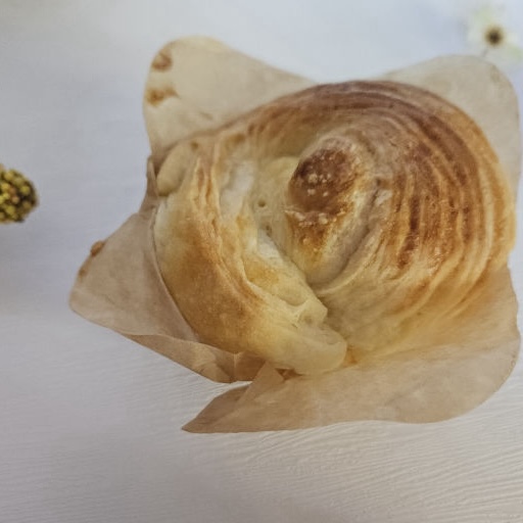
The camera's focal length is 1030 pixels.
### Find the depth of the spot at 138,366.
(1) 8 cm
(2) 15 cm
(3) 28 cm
(3)

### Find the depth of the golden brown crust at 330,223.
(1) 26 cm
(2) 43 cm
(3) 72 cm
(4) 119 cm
(1)

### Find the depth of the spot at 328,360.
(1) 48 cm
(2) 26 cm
(2)

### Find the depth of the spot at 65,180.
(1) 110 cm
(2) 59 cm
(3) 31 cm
(3)

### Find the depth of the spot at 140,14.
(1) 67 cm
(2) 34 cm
(2)

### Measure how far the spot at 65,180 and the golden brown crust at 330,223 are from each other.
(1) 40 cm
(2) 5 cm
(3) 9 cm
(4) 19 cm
(3)

